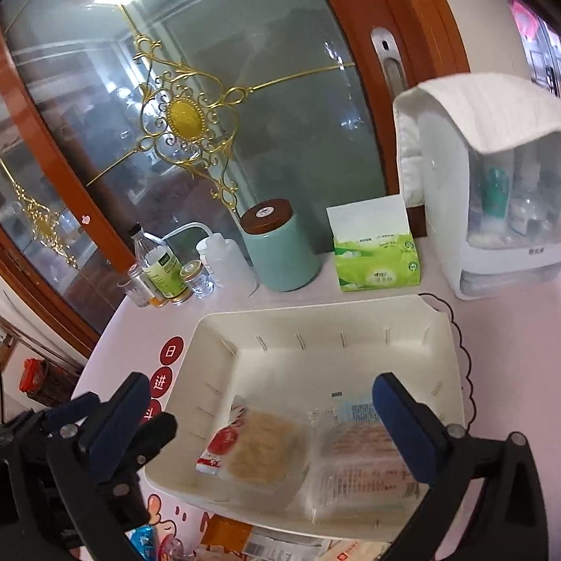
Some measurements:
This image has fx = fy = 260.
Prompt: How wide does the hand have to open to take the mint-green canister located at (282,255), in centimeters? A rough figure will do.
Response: 10 centimeters

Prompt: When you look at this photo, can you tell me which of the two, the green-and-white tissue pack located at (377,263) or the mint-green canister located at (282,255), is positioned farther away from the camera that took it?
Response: the mint-green canister

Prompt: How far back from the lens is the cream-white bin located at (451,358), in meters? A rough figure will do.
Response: 0.20 meters

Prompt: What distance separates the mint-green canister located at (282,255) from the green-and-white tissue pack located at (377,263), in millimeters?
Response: 147 millimeters

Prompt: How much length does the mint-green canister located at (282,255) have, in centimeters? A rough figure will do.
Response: 16 centimeters

